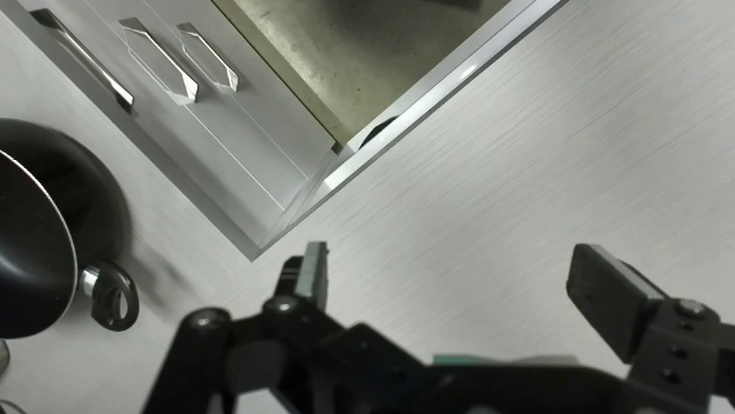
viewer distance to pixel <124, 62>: 61.8 cm
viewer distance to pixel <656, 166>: 48.0 cm
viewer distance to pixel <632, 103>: 45.9 cm
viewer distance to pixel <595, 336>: 56.3 cm
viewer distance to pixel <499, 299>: 55.6 cm
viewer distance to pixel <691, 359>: 9.1 cm
